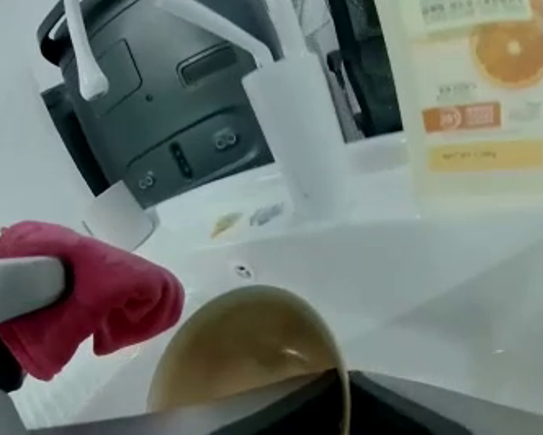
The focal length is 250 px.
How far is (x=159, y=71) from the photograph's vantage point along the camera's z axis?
510 mm

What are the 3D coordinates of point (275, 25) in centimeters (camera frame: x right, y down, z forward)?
(-0.4, -12.5, 14.5)

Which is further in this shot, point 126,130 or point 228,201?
point 126,130

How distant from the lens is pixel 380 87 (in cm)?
59.9

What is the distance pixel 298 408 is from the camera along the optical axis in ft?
0.228

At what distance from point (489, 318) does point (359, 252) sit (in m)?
0.115

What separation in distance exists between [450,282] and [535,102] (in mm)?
125

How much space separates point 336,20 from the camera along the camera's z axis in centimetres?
55.6

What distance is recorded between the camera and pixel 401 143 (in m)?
0.201

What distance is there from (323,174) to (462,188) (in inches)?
3.73

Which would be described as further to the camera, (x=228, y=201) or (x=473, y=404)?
(x=228, y=201)

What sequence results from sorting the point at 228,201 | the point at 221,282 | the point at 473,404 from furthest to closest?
the point at 228,201 > the point at 221,282 > the point at 473,404

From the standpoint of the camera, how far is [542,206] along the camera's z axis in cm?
8.8

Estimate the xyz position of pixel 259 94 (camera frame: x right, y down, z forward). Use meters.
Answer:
(-0.011, -0.085, 0.168)

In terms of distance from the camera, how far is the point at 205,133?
559 mm

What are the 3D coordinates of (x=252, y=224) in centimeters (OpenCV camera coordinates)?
(-1.8, 0.7, 24.5)

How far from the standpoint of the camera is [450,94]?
10.1 centimetres

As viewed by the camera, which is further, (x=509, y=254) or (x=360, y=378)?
(x=509, y=254)

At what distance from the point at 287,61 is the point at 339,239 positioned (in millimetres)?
126

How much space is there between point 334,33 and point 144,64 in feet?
1.635

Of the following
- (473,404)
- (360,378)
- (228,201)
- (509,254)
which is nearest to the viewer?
(473,404)

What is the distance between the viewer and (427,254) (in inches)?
5.50

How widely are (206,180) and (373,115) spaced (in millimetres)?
462
